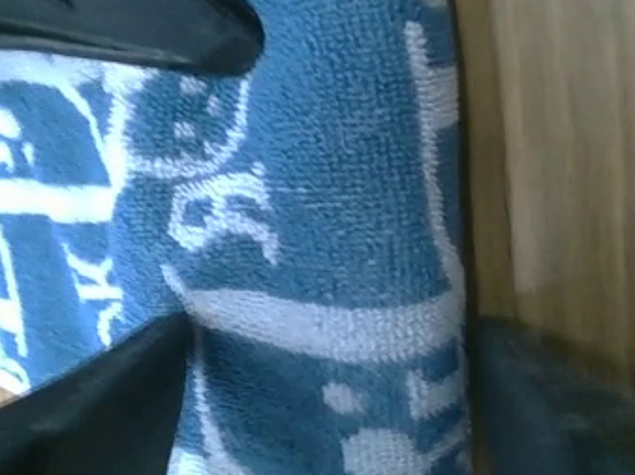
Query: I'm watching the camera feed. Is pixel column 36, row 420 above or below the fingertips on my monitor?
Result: below
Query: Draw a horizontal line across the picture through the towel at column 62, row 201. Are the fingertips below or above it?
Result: below
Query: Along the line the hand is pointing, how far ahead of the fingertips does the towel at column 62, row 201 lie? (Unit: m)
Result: roughly 0.060 meters
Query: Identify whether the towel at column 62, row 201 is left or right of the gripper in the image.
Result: left
